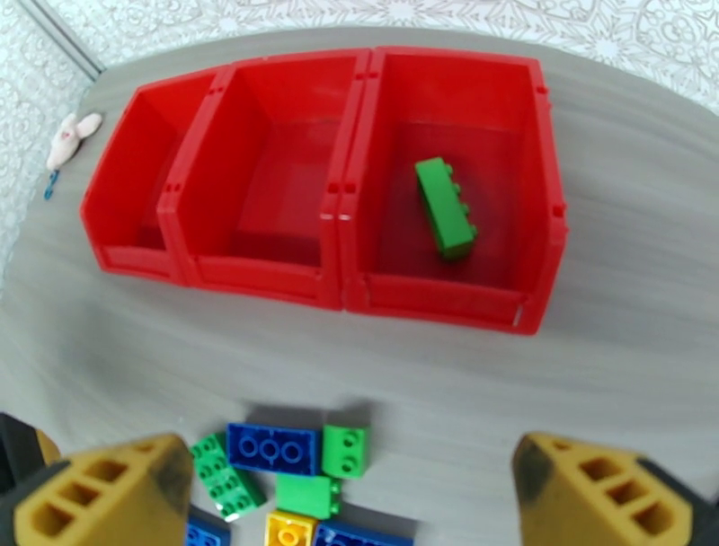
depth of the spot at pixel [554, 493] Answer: 67mm.
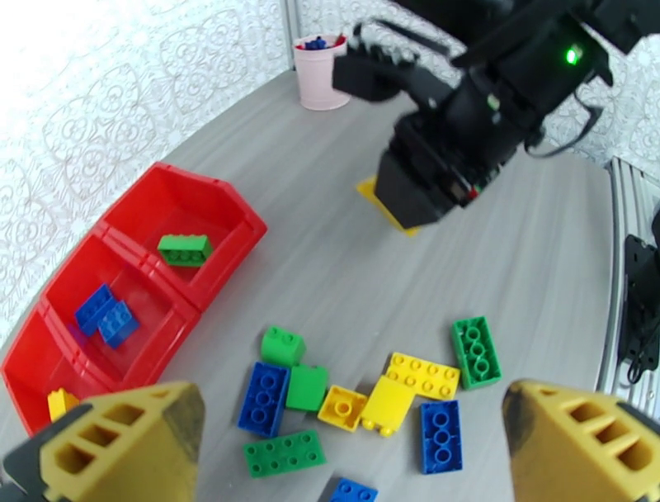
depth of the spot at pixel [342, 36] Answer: 507mm.
